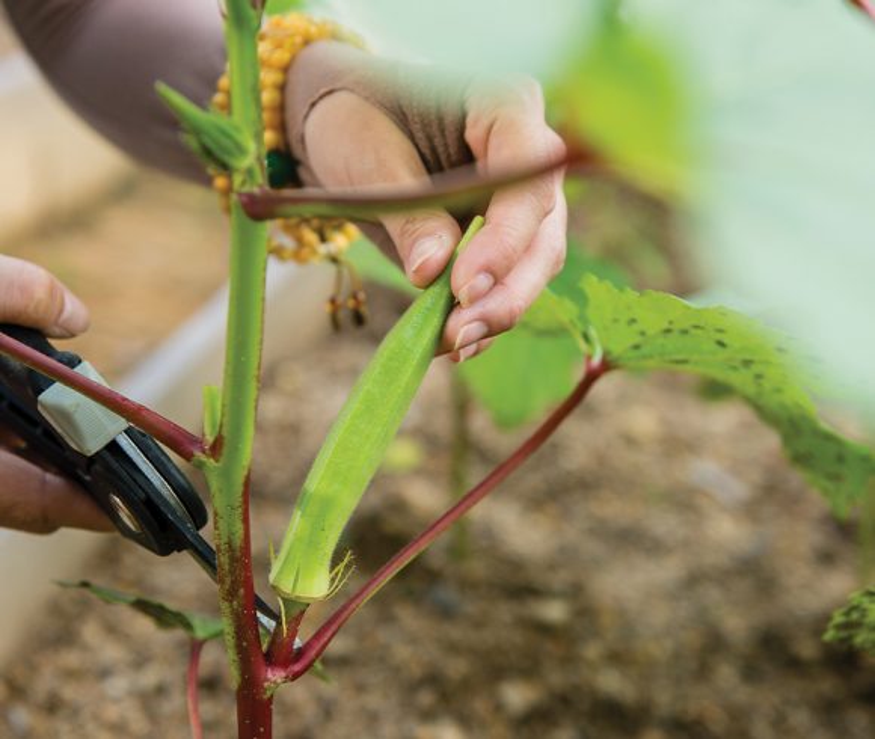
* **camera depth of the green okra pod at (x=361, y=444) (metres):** 0.524
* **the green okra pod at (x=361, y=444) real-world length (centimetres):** 13.5
